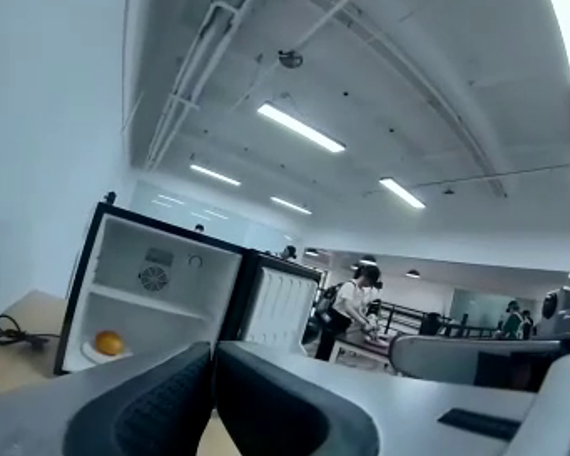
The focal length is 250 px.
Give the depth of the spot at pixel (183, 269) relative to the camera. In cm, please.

Depth: 75.7 cm.

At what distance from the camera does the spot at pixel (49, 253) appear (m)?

I'd estimate 0.895 m.

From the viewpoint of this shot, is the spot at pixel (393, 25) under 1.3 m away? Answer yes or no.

no

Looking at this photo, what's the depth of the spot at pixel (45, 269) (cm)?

The depth is 89.8 cm.

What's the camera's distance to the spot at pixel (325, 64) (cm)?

I'd say 258.5 cm.

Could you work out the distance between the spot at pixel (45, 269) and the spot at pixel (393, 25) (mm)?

2929 mm

